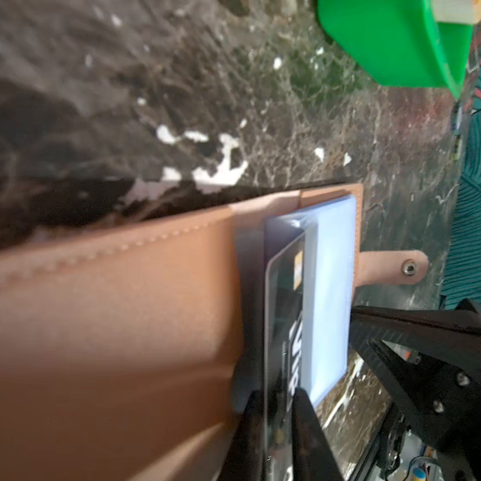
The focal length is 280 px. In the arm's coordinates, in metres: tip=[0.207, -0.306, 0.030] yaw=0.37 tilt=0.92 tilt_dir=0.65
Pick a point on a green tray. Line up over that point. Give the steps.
Green tray: at (411, 51)
Where the gripper would land: (274, 406)
Error right in the image: about 0.066 m
Error up in the image: about 0.113 m
Image right, in the arm's axes = (cos(yaw), sin(yaw)) = (cos(0.37), sin(0.37)) = (0.932, 0.362)
Image up, in the arm's axes = (-sin(yaw), cos(yaw)) = (-0.362, 0.932)
Move = error right * image right + error up * image up = 0.066 * (0.932, 0.362) + 0.113 * (-0.362, 0.932) = (0.021, 0.129) m
Target = tip + move = (0.207, -0.306) + (0.021, 0.129) = (0.228, -0.177) m
Length of the move = sqrt(0.021^2 + 0.129^2) = 0.131 m
Lined up to begin with (within 0.02 m)? 0.131 >= 0.02, so no
